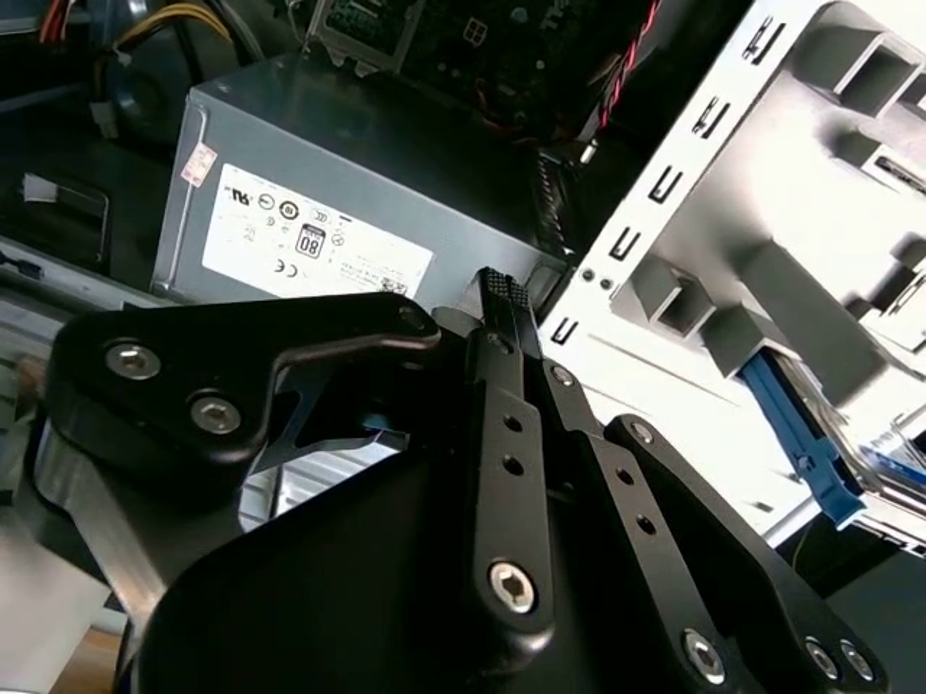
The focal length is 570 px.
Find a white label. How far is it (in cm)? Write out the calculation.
Pixel: (275, 239)
Edges: (213, 214), (411, 297)
Size in the image = √((411 - 213)² + (297 - 214)²) = 215 px
Real size ≈ 7.7 cm
Distance = focal length × real size / size in the image = 570 × 7.7 / 215 = 20.4 cm
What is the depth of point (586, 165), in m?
0.29
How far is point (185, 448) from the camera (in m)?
0.07
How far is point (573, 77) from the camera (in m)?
0.30
